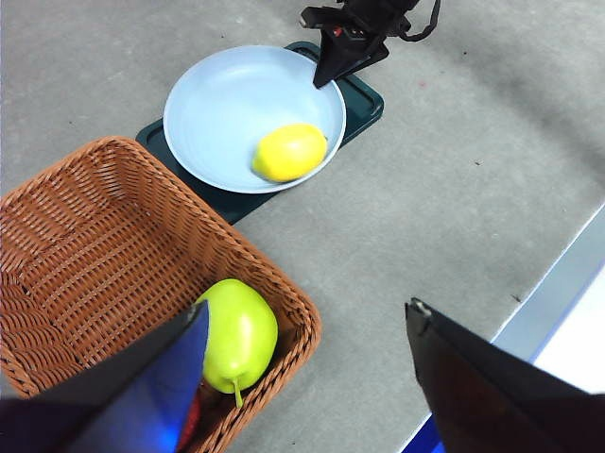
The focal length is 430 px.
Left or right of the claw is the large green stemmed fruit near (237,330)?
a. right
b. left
b
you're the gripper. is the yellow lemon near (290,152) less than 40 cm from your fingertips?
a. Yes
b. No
a
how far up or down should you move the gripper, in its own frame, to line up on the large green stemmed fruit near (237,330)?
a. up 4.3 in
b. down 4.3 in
b
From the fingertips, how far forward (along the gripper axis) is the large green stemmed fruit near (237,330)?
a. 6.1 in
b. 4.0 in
a
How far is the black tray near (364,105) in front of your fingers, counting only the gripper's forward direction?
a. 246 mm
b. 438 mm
b
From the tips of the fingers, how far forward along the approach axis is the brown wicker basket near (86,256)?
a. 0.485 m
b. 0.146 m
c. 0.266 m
c
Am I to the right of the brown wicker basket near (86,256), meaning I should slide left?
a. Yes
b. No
a
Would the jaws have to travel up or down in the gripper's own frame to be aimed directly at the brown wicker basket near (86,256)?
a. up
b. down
b
